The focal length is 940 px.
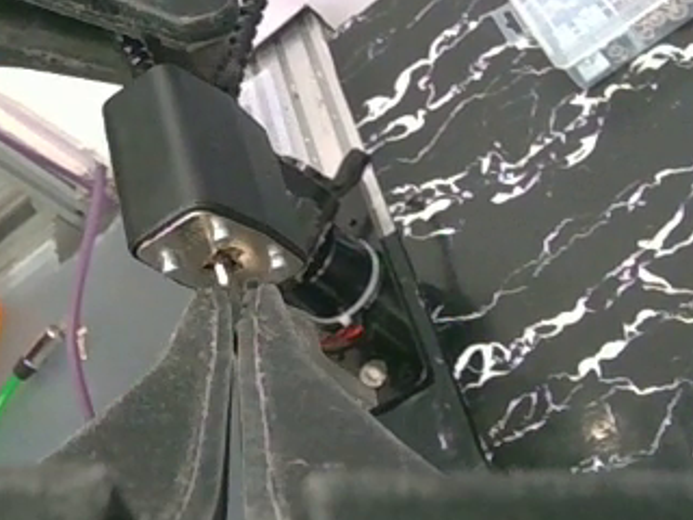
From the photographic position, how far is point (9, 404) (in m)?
0.872

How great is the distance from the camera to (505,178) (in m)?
0.642

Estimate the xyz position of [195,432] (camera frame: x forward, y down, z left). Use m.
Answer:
(0.086, 0.016, 0.014)

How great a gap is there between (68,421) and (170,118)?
0.701m

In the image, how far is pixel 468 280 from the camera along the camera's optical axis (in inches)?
24.52

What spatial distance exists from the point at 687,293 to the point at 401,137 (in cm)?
26.3

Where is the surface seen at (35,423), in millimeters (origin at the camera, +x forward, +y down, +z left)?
(833, 146, 280)

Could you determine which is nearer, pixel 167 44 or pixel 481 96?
pixel 167 44

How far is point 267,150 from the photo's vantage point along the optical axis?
0.569 ft

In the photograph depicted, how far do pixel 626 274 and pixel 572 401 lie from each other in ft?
0.264

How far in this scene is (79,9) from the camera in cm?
15.8

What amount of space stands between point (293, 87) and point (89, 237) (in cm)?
24.6

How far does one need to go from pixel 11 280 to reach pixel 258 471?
0.969m

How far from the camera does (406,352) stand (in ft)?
2.027

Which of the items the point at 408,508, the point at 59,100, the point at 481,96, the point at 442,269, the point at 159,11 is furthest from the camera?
the point at 59,100

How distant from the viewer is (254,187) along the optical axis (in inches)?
6.26

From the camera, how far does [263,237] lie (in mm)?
156

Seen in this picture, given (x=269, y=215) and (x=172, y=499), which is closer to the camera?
(x=172, y=499)

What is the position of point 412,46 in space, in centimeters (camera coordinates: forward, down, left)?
(76.4, -17.4, -5.2)

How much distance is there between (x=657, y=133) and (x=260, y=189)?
18.75 inches

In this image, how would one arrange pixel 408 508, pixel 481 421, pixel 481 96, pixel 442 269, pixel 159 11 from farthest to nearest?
pixel 481 96
pixel 442 269
pixel 481 421
pixel 159 11
pixel 408 508

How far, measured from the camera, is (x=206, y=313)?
12.6cm

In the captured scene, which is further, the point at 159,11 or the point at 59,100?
the point at 59,100
